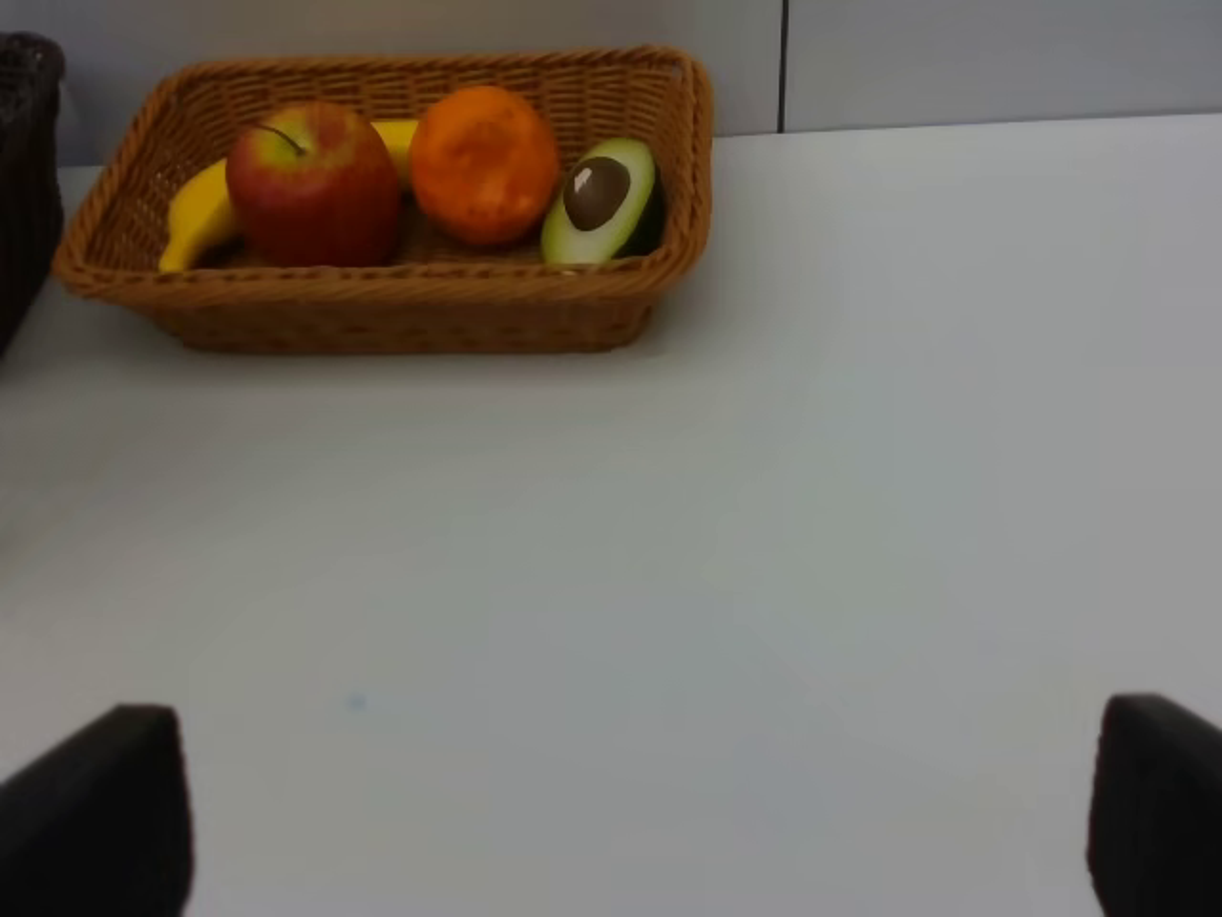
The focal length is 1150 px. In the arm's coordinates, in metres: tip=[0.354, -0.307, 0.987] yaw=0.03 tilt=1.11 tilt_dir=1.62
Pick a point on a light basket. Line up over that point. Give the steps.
Light basket: at (403, 312)
Spot straight below the gripper: below the picture
Error right in the picture ≈ -0.105 m
Error up in the picture ≈ 0.337 m
Picture right, in the arm's axes = (cos(yaw), sin(yaw)) = (cos(0.03), sin(0.03)) = (1.000, 0.030)
Picture up, in the arm's axes = (-sin(yaw), cos(yaw)) = (-0.030, 1.000)
Move = error right * picture right + error up * picture up = -0.105 * (1.000, 0.030) + 0.337 * (-0.030, 1.000) = (-0.115, 0.334) m
Goal = tip + move = (0.354, -0.307) + (-0.115, 0.334) = (0.239, 0.027) m
Distance to move = sqrt((-0.115)^2 + 0.334^2) = 0.353 m
Lined up already (within 0.02 m)? 0.353 >= 0.02, so no
